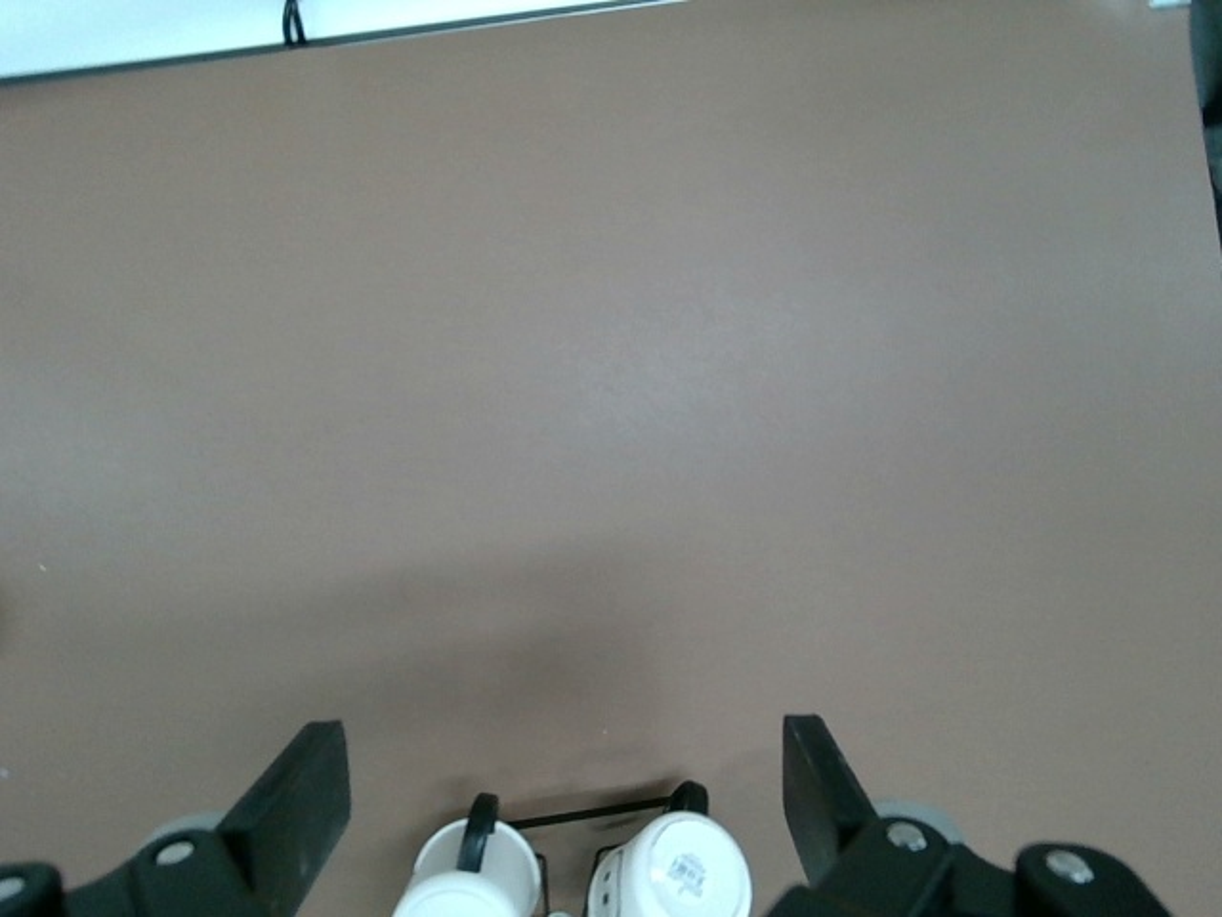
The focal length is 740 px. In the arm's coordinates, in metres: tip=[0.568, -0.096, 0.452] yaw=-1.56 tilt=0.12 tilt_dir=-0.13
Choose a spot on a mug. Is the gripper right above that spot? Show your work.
Mug: pixel (478, 868)
Spot straight below the gripper: (589, 533)
Offset right in the picture ~ -0.075 m
Offset up in the picture ~ -0.207 m
Picture right, in the arm's axes = (cos(yaw), sin(yaw)) = (cos(-1.56), sin(-1.56)) = (0.011, -1.000)
Picture up, in the arm's axes = (-sin(yaw), cos(yaw)) = (1.000, 0.011)
Move = offset right * picture right + offset up * picture up = -0.075 * (0.011, -1.000) + (-0.207) * (1.000, 0.011) = (-0.208, 0.073) m
Goal = tip + move = (0.568, -0.096) + (-0.208, 0.073) = (0.360, -0.023) m
Distance to move = sqrt((-0.208)**2 + 0.073**2) = 0.220 m
Lined up (within 0.02 m)? 0.220 >= 0.02, so no
